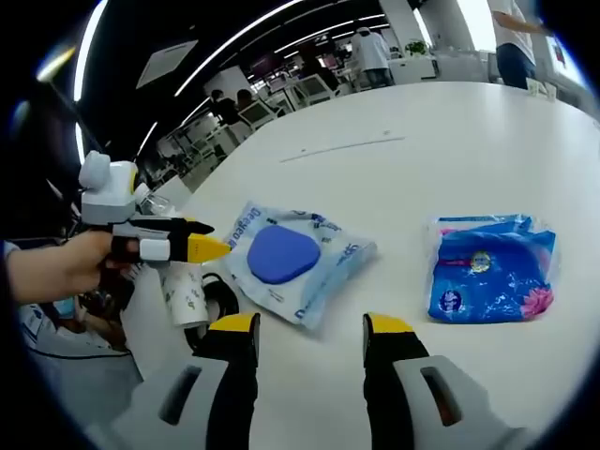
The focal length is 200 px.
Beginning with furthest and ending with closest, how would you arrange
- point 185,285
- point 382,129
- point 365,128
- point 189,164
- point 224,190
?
point 189,164 → point 224,190 → point 365,128 → point 382,129 → point 185,285

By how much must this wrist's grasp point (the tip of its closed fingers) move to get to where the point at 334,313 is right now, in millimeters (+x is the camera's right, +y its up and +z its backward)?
(12, -24, -41)

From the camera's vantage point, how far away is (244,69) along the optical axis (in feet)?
13.276

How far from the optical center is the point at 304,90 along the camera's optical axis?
7.233ft

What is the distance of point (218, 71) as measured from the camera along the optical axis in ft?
12.402

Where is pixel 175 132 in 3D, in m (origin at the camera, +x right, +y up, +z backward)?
(-3.592, 2.564, -4.005)

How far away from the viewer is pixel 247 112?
7.929 feet

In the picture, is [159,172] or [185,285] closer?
[185,285]

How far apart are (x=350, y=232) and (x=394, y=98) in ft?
1.862

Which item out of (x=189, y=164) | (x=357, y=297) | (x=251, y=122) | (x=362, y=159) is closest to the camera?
(x=357, y=297)

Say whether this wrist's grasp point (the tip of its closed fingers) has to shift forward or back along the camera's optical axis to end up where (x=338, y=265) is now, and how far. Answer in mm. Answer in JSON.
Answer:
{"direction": "forward", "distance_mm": 58}

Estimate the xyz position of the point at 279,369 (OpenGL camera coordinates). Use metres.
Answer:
(-0.027, -0.132, -0.148)

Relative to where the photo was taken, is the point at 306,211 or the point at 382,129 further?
the point at 382,129

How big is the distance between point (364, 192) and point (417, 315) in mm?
177

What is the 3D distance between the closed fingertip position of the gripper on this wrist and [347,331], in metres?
0.047

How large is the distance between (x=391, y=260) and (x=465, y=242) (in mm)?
77

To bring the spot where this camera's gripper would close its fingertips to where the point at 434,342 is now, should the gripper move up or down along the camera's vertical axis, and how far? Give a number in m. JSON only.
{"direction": "down", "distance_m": 0.034}

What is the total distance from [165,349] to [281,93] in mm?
3773

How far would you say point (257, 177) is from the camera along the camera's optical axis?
0.466 m

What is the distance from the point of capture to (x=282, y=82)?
9.083 ft

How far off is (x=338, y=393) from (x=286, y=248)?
0.169 meters

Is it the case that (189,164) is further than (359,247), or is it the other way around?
(189,164)

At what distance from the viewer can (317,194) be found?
306 mm

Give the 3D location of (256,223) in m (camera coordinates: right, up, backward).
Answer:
(-0.080, 0.006, -0.297)

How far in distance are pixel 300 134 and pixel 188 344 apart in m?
0.597

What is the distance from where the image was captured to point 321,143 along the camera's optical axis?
444 mm

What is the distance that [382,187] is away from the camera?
256 mm
